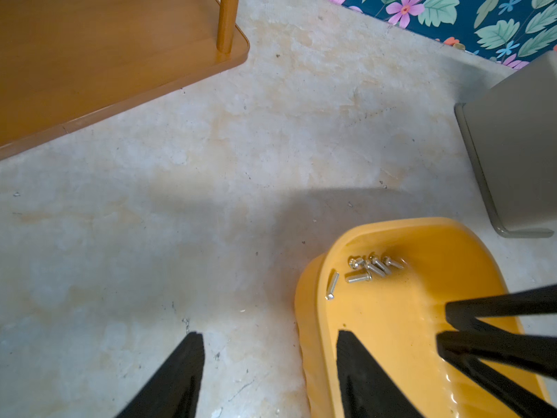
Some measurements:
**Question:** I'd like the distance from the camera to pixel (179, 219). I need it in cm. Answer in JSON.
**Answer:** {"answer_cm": 18.5}

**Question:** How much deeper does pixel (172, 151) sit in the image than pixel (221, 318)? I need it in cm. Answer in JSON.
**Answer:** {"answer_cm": 2.7}

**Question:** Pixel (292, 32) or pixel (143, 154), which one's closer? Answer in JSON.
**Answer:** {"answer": "pixel (143, 154)"}

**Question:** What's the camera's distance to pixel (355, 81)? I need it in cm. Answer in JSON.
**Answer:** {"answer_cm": 30.2}

